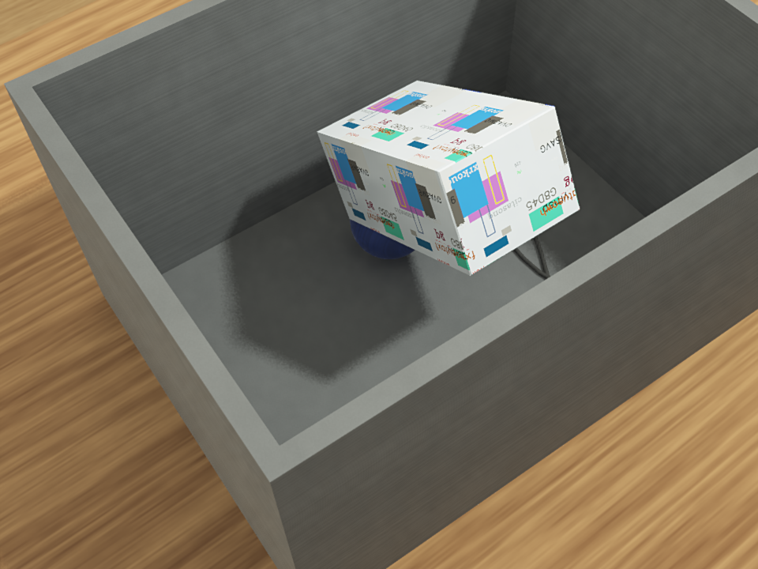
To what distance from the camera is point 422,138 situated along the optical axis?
22.92 inches

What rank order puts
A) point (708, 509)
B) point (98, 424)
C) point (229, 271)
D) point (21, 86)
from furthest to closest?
point (229, 271) > point (98, 424) > point (708, 509) > point (21, 86)

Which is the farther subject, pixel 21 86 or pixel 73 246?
pixel 73 246

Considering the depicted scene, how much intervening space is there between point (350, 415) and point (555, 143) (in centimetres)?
23.1

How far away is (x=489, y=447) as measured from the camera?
56.0 cm

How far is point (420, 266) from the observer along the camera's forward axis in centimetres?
73.8

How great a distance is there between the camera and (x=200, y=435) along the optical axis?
23.88 inches

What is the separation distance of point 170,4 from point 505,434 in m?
0.582

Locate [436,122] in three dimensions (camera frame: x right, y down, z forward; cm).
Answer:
(3.6, -10.2, 60.0)

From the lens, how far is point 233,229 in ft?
2.470

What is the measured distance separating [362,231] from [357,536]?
252mm

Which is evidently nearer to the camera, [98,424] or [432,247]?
[432,247]

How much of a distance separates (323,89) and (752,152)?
31.6cm

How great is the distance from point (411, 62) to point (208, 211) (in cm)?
19.5

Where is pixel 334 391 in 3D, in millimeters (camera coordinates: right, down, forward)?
(-32, 76, 678)

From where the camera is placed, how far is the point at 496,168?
1.802 ft

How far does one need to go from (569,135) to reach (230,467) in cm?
42.0

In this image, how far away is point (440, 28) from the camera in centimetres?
73.0

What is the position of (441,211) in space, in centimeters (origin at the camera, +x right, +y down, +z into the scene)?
(3.6, -4.2, 55.2)

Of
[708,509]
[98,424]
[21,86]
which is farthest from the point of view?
[98,424]

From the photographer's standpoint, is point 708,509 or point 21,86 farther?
point 708,509

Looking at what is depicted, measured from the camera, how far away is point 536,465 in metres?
0.647

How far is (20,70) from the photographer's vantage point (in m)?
0.876
